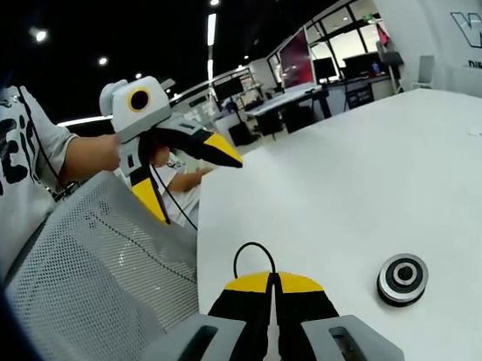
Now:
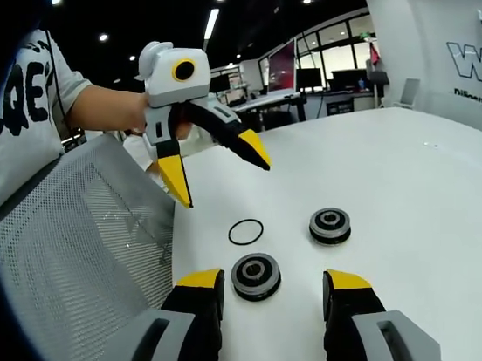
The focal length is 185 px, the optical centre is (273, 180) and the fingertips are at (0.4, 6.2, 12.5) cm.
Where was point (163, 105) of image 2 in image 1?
[131, 137]
